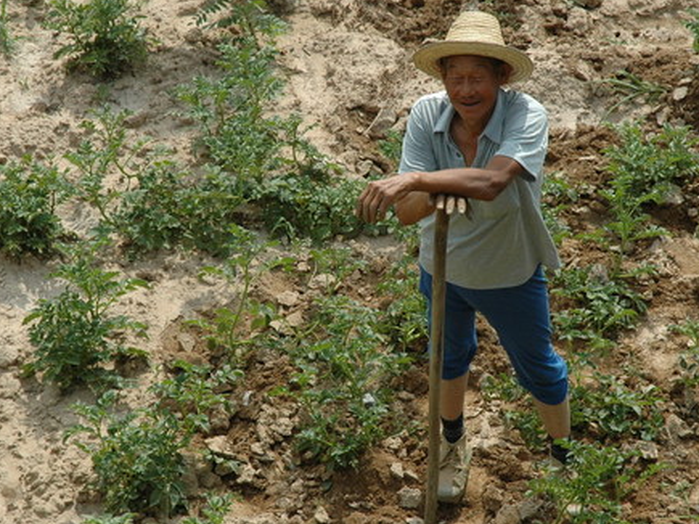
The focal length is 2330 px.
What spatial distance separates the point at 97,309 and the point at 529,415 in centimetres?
205

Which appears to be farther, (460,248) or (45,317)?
(45,317)

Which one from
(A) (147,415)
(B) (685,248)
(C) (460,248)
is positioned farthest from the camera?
(B) (685,248)

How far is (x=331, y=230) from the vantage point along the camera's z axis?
1173 centimetres

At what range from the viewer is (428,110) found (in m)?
8.09

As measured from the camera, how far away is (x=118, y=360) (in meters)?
10.5

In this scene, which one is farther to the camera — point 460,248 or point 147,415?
point 147,415

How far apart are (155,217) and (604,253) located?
2.22 m

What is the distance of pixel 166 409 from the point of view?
10026mm

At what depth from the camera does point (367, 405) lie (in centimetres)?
1003

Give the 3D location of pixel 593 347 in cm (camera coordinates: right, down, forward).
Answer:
(107, 38, 1019)

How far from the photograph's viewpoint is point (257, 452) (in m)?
9.83

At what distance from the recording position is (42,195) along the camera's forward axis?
1147cm

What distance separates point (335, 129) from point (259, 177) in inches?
36.9

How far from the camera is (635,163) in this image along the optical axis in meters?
11.6

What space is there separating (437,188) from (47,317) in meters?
3.29

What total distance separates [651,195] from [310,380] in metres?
2.06

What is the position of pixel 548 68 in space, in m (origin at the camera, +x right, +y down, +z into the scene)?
(1.13, -1.10, 13.18)

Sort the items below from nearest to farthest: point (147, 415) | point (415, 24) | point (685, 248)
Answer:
point (147, 415) < point (685, 248) < point (415, 24)

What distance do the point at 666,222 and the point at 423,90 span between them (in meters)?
2.07

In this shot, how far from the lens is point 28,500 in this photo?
9.33m

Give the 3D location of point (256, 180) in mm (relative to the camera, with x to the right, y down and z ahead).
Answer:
(-479, -417, 11986)
